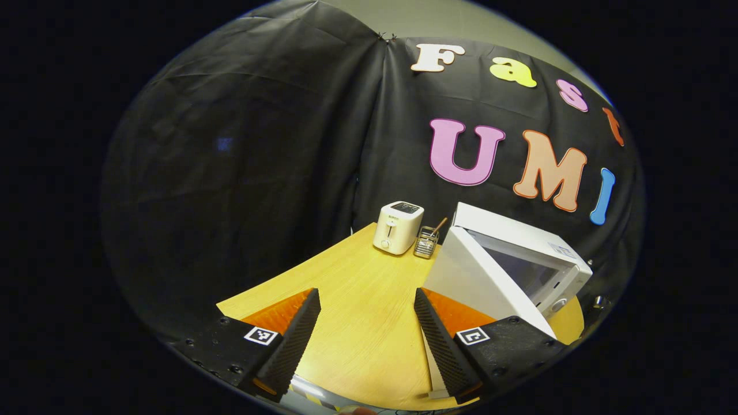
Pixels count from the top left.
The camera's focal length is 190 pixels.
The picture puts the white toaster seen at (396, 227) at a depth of 59.1 centimeters.
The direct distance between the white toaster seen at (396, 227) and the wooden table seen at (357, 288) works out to 25.9 centimeters.
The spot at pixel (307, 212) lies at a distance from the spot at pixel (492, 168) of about 77.6 centimeters.
